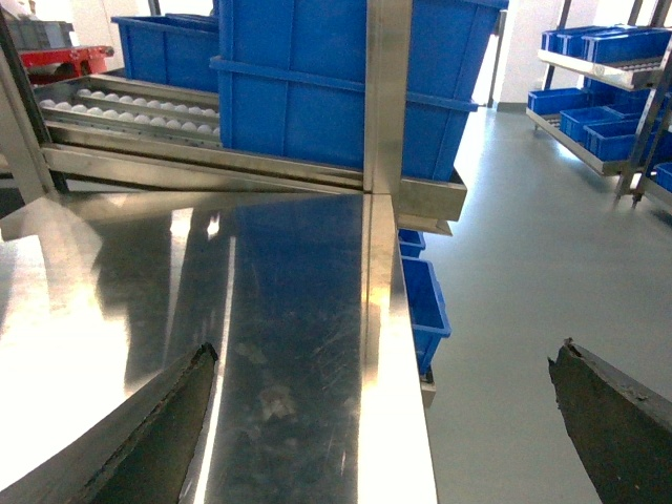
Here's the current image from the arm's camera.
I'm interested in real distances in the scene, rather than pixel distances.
> How far is the spot at x=618, y=481 to the spot at x=418, y=457?
246 mm
> depth of the spot at x=108, y=156
That's 750 mm.
> Is the separation between the spot at x=84, y=386 and the camera under 740 mm?
yes
